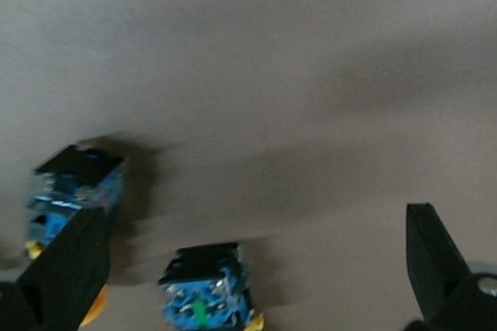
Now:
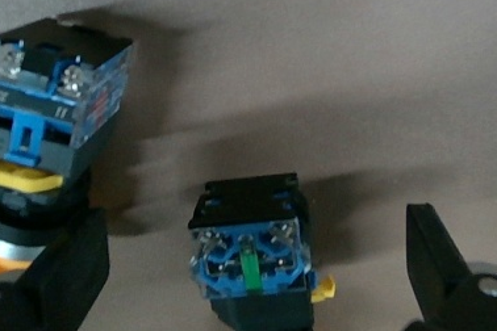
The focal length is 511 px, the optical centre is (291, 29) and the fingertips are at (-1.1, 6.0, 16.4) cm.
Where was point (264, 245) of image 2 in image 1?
[207, 295]
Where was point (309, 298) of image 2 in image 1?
out of view
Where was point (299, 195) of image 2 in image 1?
[234, 260]
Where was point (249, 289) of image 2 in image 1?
[198, 325]
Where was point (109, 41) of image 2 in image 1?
[108, 160]
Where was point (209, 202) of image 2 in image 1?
[176, 265]
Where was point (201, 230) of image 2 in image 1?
[168, 285]
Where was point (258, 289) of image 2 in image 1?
[204, 325]
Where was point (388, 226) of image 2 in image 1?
[303, 280]
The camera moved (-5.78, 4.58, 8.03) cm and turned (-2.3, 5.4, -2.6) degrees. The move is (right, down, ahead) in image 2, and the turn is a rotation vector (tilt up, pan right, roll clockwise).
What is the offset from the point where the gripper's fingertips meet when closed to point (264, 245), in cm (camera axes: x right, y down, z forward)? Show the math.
Match in image 1: (207, 295)
Lens distortion: small
With the camera's turn undone = (207, 295) rotated by (2.3, -5.4, 2.6) degrees = (147, 270)
Shift in x = 147 - 264 = -117 px
Pixels from centre = 147 - 291 = -144 px
Depth = (focal length · move right - pixels from centre · move ahead) / shift = (511 · (-5.78) - (-144) · 8.03) / (-117) = (-2953.58 - (-1156.32)) / (-117) = -1797.26 / (-117) = 15.4 cm
Right of the camera = (x - centre x) · depth / focal length = (264 - 291) · 15.4 / 511 = -0.8 cm
Down from the camera = (y - centre y) · depth / focal length = (245 - 29) · 15.4 / 511 = 6.5 cm
Offset = (right, down, depth) - fingertips = (-0.8, 6.5, 15.4) - (-1.1, 6.0, 16.4) = (0.3, 0.5, -1.0) cm
If I closed now, would that point be between the fingertips? yes
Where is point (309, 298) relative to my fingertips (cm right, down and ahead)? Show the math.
Match in image 1: out of view, so can't triangulate
Estimated depth ≈ 15.4 cm
Right of the camera = (x - centre x) · depth / focal length = (309 - 291) · 15.4 / 511 = 0.5 cm
Down from the camera = (y - centre y) · depth / focal length = (298 - 29) · 15.4 / 511 = 8.1 cm
Offset = (right, down, depth) - fingertips = (0.5, 8.1, 15.4) - (-1.1, 6.0, 16.4) = (1.6, 2.1, -1.0) cm
If I closed now, would that point be between the fingertips? no
